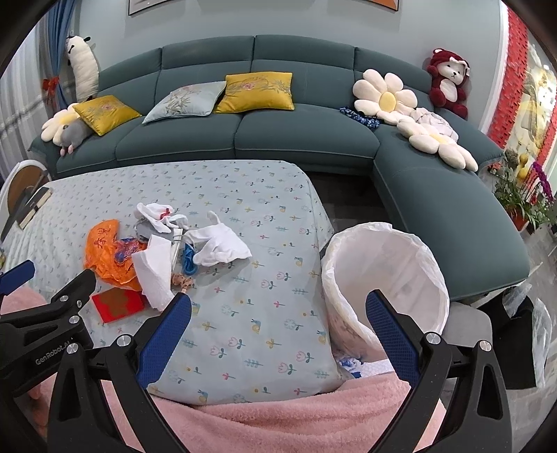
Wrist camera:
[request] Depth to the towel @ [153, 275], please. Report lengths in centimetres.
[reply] 24.6 centimeters.
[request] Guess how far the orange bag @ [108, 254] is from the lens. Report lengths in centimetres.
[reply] It's about 29.2 centimeters away.
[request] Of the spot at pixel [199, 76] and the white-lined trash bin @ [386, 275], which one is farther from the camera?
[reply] The spot at pixel [199, 76], I'd say.
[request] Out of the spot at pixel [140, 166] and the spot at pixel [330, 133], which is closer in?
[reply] The closer one is the spot at pixel [140, 166].
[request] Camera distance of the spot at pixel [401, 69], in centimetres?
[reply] The depth is 106.8 centimeters.
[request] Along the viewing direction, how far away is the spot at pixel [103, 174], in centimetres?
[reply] That's 55.5 centimeters.
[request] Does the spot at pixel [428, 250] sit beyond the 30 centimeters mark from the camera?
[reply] Yes
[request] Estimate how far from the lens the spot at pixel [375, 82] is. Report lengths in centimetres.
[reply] Its depth is about 108.2 centimeters.
